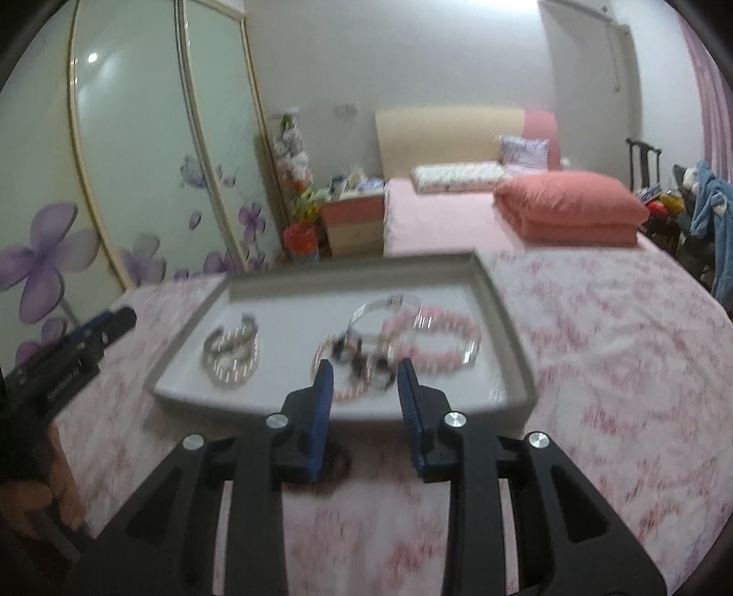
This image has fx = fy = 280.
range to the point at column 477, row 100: 163 centimetres.
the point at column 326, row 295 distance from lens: 34 centimetres.
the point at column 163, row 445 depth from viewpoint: 18 centimetres.
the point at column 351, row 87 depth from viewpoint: 168 centimetres.
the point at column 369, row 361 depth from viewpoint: 23 centimetres.
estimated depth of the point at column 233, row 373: 24 centimetres.
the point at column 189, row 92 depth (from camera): 100 centimetres.
